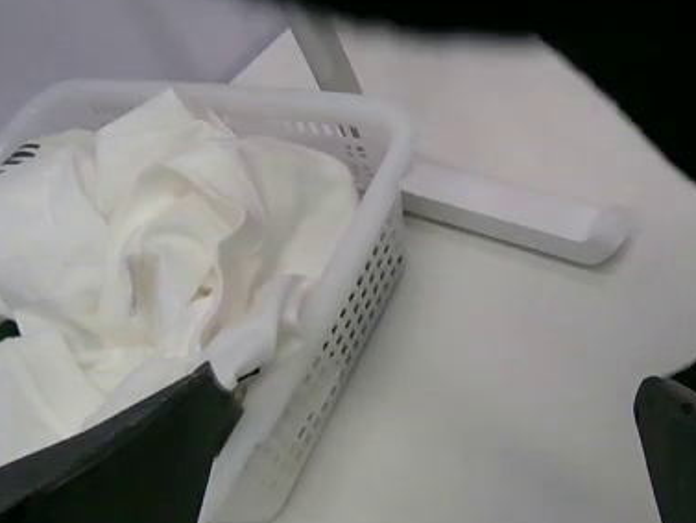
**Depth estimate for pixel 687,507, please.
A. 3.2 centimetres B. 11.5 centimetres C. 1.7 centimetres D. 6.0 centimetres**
B. 11.5 centimetres

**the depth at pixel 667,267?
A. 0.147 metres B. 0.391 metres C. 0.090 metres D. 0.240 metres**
B. 0.391 metres

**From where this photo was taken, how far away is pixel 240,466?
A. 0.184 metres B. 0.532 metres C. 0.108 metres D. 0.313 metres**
D. 0.313 metres

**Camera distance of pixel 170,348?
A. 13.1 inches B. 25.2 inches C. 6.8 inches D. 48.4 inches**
A. 13.1 inches

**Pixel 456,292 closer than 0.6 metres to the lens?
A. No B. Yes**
B. Yes

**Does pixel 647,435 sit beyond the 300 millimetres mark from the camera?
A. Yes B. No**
B. No

